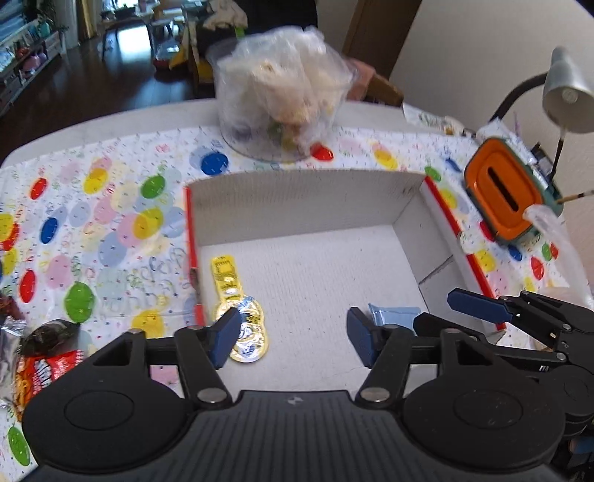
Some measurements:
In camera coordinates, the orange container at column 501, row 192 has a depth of 40.3 cm.
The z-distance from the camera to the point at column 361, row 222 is 37.0 cm.
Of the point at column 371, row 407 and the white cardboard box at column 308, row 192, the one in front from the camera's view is the point at column 371, row 407.
